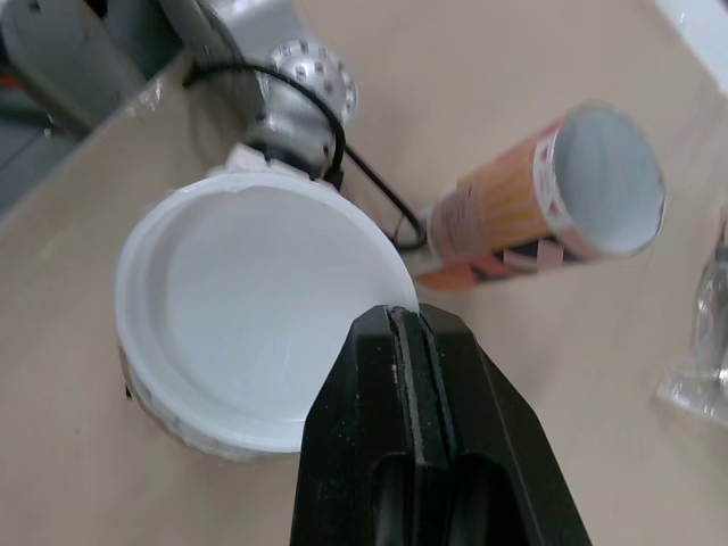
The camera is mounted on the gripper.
[request] Work out which of pixel [18, 291] and the round white plastic lid at [245, 300] is closer to the camera.
A. pixel [18, 291]
B. the round white plastic lid at [245, 300]
[reply] B.
[request] What's the distance from my viewpoint to pixel [145, 320]?
A. 46 millimetres
B. 98 millimetres
[reply] B.
[request] How far back from the lens is pixel [190, 27]?
A. 1075 millimetres
B. 109 millimetres
C. 501 millimetres
D. 233 millimetres
[reply] D.
